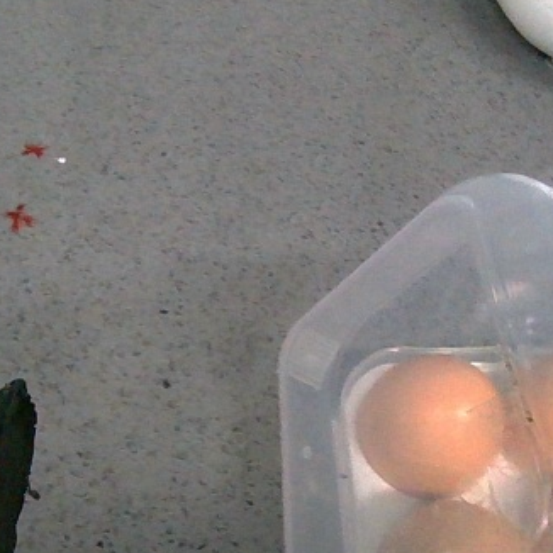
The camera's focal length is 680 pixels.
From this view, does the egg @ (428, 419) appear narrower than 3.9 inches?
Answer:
Yes.
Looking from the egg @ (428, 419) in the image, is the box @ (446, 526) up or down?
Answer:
down
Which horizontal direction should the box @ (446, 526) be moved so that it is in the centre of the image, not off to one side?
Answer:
left
